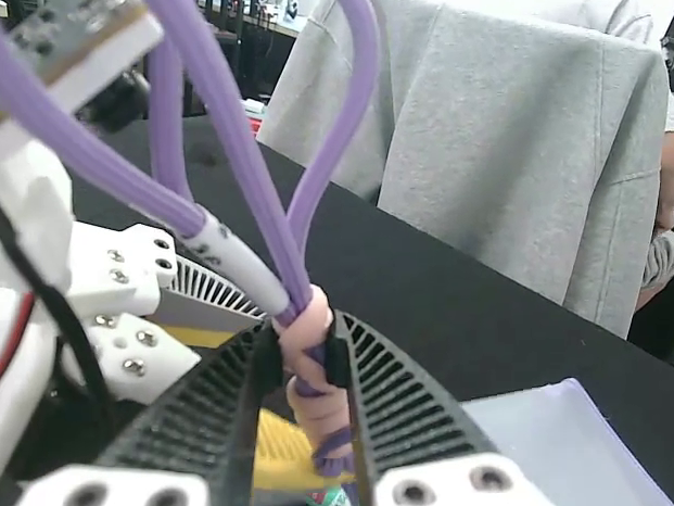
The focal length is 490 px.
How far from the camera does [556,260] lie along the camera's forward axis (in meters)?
0.631

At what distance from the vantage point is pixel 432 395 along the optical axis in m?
0.094

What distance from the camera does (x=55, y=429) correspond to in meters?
0.118

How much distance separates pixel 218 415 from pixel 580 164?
24.08 inches

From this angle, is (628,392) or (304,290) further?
(628,392)

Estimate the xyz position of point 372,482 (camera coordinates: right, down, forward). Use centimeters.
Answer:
(0.5, 3.5, 7.6)

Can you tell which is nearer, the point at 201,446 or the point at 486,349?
the point at 201,446

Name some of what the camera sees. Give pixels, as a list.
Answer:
- purple cord (289,279)

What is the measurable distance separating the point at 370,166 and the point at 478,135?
0.177 meters

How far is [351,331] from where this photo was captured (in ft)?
0.385

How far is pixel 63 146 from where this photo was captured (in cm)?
8.2

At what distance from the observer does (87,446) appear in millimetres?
121

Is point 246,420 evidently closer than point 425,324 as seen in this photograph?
Yes

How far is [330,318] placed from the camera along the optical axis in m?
0.124

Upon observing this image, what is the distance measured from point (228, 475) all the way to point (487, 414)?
0.259 metres

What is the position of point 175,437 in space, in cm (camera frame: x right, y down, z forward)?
(-2.7, 3.1, 8.3)

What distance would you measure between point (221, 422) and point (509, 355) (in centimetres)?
30.3

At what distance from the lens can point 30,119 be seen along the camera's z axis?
78mm
